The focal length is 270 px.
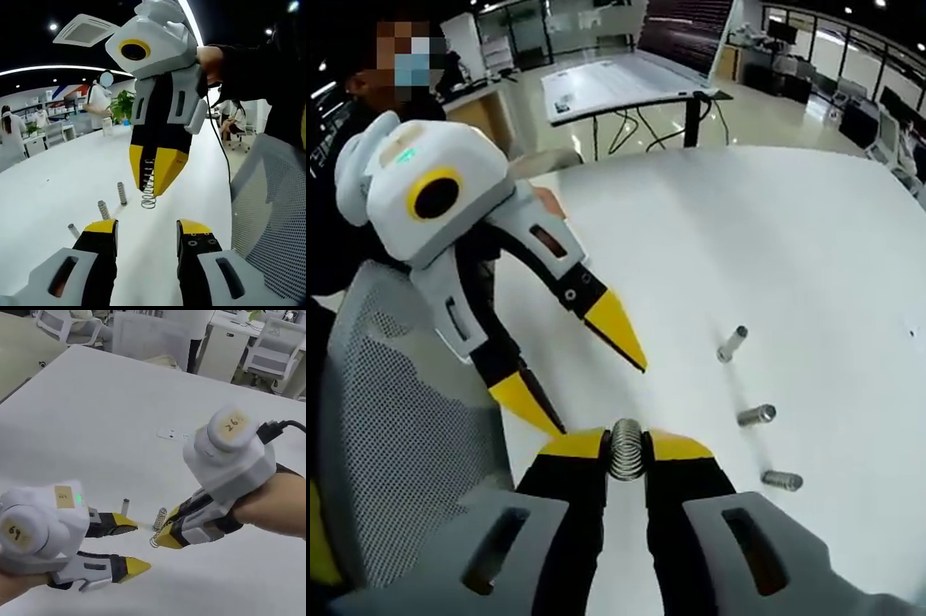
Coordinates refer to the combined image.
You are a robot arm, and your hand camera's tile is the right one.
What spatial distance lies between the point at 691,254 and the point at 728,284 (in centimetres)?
6.0

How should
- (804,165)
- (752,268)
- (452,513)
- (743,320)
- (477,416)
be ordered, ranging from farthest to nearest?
1. (804,165)
2. (752,268)
3. (743,320)
4. (477,416)
5. (452,513)

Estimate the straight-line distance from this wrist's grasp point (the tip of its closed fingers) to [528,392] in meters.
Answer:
0.057

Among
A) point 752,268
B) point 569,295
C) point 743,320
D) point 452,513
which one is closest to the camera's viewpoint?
point 569,295

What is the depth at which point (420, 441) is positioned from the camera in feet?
0.564

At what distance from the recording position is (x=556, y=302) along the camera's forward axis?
12.14 inches

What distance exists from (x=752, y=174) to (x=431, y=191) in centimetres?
49.8

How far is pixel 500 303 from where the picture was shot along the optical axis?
12.43 inches

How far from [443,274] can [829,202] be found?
595 mm

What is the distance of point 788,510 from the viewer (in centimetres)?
17.2

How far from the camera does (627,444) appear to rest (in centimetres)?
10.6

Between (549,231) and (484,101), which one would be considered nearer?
(549,231)

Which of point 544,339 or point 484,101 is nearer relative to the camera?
point 544,339

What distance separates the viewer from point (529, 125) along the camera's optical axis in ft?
6.679

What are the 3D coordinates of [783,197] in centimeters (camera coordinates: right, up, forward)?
(28.4, 19.4, 37.9)

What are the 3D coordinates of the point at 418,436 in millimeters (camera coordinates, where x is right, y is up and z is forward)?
(-177, -111, 172)

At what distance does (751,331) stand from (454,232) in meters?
0.283

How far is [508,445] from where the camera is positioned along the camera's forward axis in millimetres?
232

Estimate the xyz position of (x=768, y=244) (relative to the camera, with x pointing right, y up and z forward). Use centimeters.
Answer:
(20.9, 8.9, 32.9)

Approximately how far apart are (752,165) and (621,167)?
10.08 inches

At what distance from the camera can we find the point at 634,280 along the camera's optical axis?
12.36 inches

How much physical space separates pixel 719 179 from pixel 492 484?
54.0cm

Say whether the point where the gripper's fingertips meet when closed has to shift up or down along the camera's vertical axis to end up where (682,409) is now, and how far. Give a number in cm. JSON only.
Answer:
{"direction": "down", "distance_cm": 3.2}

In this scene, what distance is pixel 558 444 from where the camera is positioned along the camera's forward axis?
0.090m

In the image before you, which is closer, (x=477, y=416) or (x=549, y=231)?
(x=549, y=231)

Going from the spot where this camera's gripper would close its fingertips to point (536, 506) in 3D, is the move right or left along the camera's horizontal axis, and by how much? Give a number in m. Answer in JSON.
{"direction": "left", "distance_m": 0.026}

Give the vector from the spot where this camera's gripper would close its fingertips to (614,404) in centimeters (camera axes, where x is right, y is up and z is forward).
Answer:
(-0.8, -2.8, 12.3)
